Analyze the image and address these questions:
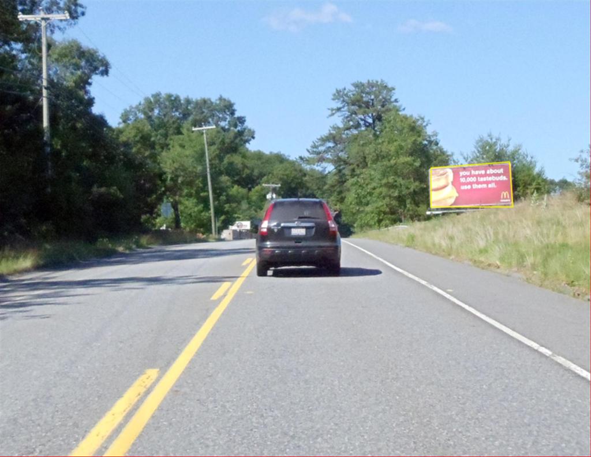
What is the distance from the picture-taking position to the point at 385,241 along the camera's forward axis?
4259 cm

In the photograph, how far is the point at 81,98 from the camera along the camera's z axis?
4528cm

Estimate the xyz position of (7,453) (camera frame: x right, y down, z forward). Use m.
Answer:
(-2.06, 1.61, 5.98)

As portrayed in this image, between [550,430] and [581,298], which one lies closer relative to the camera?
[550,430]

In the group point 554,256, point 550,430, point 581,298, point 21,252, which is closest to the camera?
point 550,430

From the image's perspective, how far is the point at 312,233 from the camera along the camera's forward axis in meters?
17.8

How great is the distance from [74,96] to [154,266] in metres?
23.4

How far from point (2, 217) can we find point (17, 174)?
298 centimetres

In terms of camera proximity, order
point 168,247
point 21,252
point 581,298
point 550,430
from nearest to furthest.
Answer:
1. point 550,430
2. point 581,298
3. point 21,252
4. point 168,247

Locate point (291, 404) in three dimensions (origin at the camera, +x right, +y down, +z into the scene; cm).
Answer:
(-4, 149, 709)

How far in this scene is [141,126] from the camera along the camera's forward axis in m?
61.8

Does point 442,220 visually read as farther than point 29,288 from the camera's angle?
Yes

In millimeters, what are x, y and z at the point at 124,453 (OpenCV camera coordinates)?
(-1201, 1581, 5883)

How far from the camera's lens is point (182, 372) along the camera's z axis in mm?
8375

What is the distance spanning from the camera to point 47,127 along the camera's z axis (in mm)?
33094

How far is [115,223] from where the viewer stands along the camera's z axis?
46.3 metres

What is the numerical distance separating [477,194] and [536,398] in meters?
43.9

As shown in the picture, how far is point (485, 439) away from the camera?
6.10 meters

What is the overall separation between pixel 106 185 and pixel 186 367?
38003 millimetres

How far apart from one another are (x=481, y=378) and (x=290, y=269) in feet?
42.3

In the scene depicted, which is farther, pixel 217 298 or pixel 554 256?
pixel 554 256

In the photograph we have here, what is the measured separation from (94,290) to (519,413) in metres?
11.4

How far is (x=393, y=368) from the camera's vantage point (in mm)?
8461
